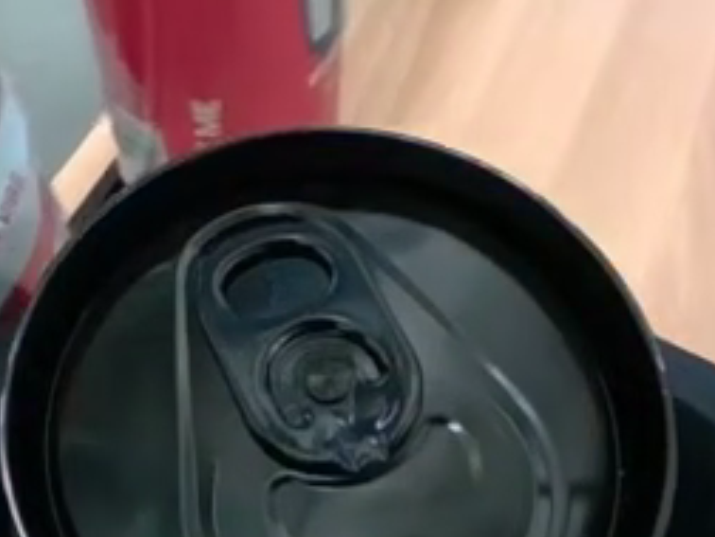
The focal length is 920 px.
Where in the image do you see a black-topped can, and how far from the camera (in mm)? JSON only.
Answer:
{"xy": [324, 416], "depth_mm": 83}

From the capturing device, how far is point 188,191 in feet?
0.310

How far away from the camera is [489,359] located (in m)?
0.090

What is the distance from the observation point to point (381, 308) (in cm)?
8.8

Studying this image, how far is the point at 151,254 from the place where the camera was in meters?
0.092

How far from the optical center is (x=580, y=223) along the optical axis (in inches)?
11.30

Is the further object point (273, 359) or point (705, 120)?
point (705, 120)

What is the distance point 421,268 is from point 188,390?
0.089 ft

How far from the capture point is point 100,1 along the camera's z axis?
0.202 metres

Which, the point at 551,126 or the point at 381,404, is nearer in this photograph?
the point at 381,404

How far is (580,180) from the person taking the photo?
0.974ft

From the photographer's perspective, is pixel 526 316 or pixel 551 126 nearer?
pixel 526 316

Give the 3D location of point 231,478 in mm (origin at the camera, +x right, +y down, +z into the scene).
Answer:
(-11, 18, 81)

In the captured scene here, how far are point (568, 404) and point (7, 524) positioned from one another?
51mm

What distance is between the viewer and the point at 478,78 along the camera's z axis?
0.318 metres

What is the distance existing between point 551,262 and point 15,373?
0.173 feet

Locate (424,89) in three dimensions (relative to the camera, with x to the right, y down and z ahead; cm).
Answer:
(2.2, -6.1, 31.3)
